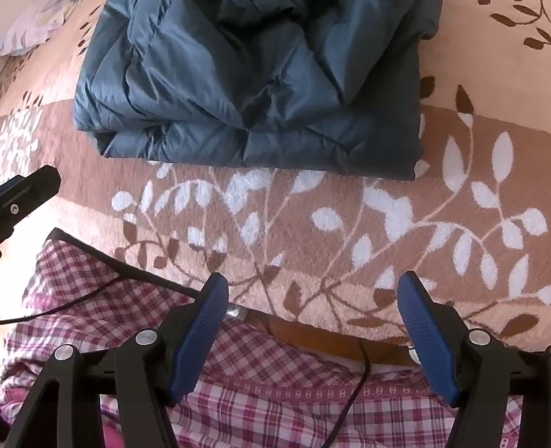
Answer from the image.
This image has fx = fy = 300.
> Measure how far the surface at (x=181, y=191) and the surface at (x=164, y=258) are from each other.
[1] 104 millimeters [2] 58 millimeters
2
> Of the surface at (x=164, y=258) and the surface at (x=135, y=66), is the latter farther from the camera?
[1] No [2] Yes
1
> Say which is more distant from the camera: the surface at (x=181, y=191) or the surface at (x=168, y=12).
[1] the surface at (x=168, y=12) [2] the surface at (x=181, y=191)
2
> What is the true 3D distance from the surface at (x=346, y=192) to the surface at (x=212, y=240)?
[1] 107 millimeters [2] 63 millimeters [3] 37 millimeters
1
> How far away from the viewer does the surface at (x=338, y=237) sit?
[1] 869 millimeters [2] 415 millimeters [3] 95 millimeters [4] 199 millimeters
4
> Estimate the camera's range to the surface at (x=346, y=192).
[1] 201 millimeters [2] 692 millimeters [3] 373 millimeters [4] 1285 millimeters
1
